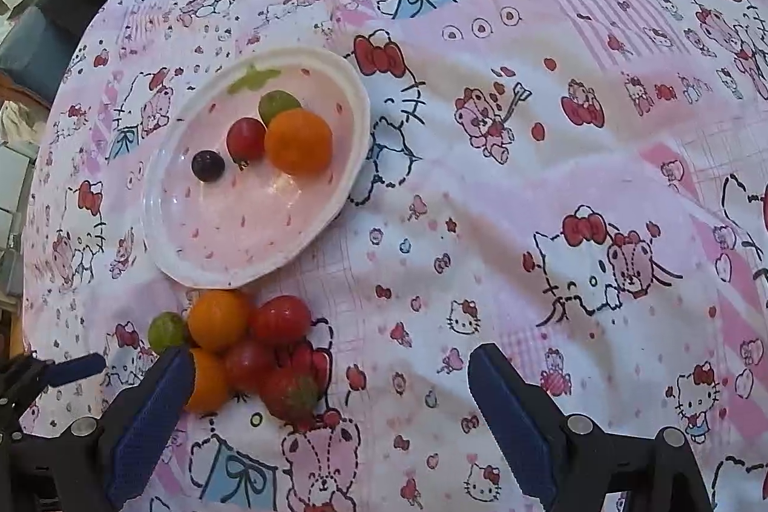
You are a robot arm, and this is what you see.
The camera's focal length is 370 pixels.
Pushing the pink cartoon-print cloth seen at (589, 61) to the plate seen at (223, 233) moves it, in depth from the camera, farther
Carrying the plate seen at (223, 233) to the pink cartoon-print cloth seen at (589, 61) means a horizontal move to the right in the frame.
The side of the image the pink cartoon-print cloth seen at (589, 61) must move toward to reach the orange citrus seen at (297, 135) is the left.
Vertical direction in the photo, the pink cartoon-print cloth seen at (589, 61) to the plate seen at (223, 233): down.
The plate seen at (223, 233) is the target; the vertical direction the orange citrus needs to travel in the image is down.
